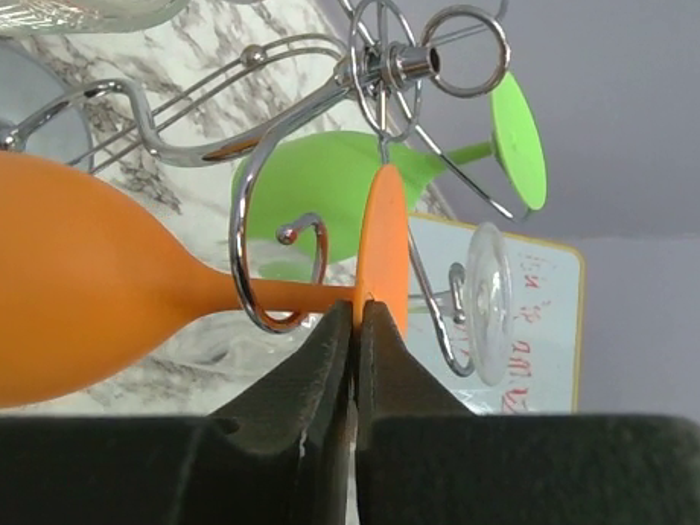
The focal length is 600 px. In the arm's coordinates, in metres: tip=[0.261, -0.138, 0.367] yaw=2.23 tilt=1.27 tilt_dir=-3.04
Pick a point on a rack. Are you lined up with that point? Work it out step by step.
Rack: at (387, 61)
Where the gripper would land if lowered straight down: (286, 311)
Error right in the picture ≈ 0.065 m
Error up in the picture ≈ 0.092 m
Picture right, in the arm's axes = (cos(yaw), sin(yaw)) = (cos(2.23), sin(2.23)) = (-0.612, 0.790)
Picture up, in the arm's axes = (-sin(yaw), cos(yaw)) = (-0.790, -0.612)
Move = error right × picture right + error up × picture up = 0.065 × (-0.612, 0.790) + 0.092 × (-0.790, -0.612) = (-0.112, -0.005) m
Goal = tip + move = (0.261, -0.138) + (-0.112, -0.005) = (0.149, -0.143) m
Length of the move = √((-0.112)² + (-0.005)²) = 0.112 m
Lined up (within 0.02 m)? 0.112 ≥ 0.02, so no
